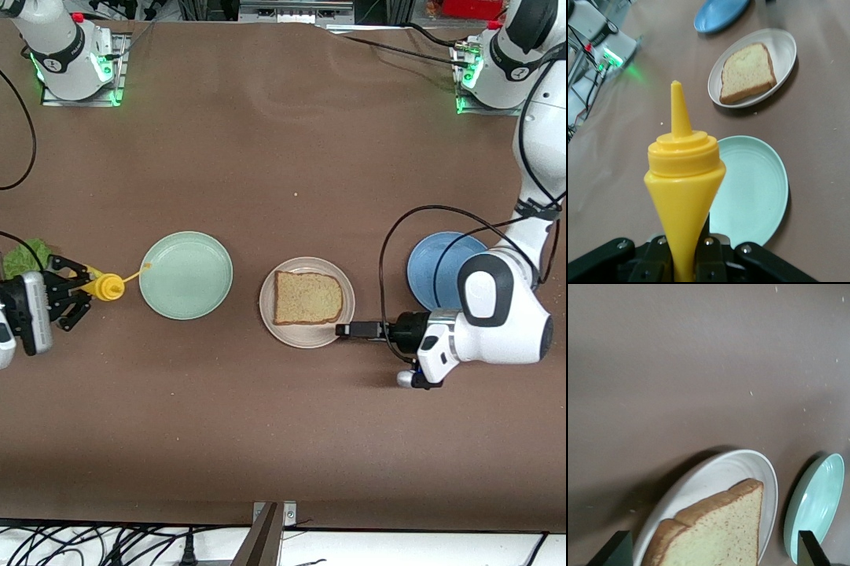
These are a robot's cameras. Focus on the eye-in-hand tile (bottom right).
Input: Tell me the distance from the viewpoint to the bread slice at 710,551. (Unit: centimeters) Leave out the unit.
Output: 26.8
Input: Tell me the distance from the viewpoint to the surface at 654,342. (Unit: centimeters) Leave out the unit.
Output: 20.0
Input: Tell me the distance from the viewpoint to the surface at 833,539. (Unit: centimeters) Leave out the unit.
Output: 70.6
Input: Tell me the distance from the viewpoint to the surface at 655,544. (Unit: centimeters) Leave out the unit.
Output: 22.3
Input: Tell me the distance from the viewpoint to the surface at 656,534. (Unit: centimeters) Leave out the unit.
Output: 22.9
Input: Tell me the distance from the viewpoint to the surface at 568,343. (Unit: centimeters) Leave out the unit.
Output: 16.3
